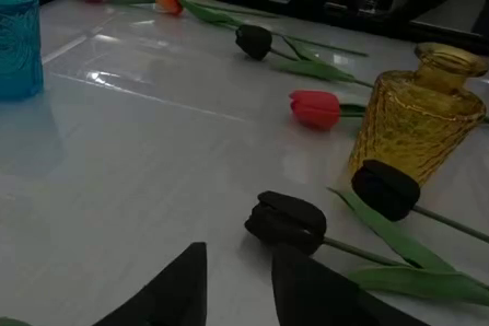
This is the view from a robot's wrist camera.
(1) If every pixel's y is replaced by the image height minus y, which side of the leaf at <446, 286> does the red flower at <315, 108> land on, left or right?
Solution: Left.
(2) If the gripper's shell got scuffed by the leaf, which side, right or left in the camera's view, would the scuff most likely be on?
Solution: Right.
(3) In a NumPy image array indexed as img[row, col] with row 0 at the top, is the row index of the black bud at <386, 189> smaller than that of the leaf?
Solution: Yes.
